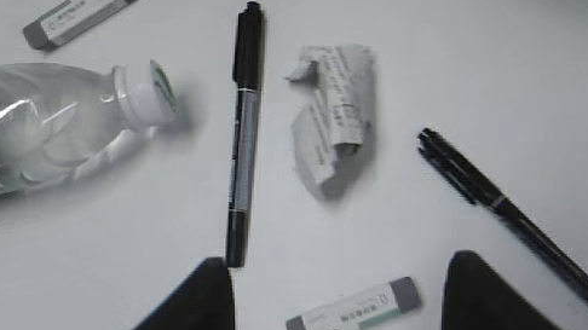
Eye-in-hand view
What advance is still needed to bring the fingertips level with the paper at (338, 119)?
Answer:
About 5.8 inches, forward only.
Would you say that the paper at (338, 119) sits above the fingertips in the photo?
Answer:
Yes.
